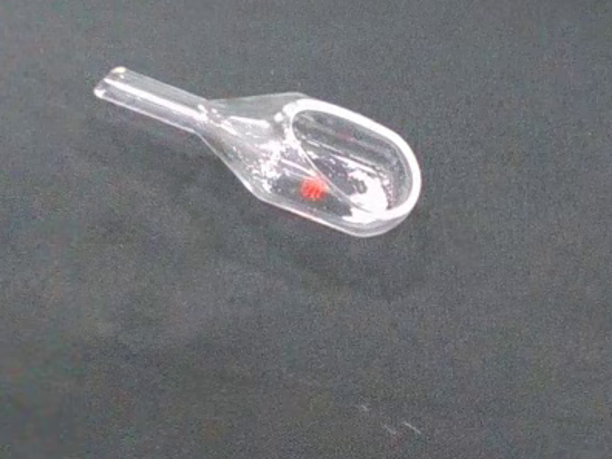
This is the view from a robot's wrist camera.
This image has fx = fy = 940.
Looking at the surface at (189, 379) and the surface at (555, 99), the one further back is the surface at (555, 99).
From the viewpoint of this photo, the surface at (73, 260) is 0.287 m away.
The real-world distance between the surface at (189, 379) and the surface at (181, 2) is approximately 0.145 m.
Looking through the camera, the surface at (221, 149) is about 0.303 m away.
The estimated distance from the surface at (478, 189) to the surface at (555, 99) is 0.055 m.
The surface at (73, 260) lies at a distance from the surface at (384, 76) of about 0.127 m.
Along the camera's viewing axis, the surface at (181, 2) is 0.345 m out.
